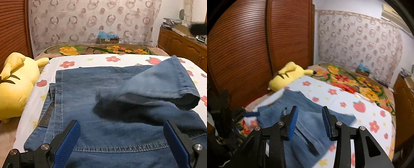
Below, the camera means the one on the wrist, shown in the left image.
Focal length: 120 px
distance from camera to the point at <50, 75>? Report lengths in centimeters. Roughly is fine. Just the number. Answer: 35
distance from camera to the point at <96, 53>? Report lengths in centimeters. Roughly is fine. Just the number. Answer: 118
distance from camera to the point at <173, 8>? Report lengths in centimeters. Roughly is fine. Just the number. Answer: 173
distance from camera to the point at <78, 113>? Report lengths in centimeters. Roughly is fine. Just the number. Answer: 20
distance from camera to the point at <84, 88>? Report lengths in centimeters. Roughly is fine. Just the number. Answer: 25
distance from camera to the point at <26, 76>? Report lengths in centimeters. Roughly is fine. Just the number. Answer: 52
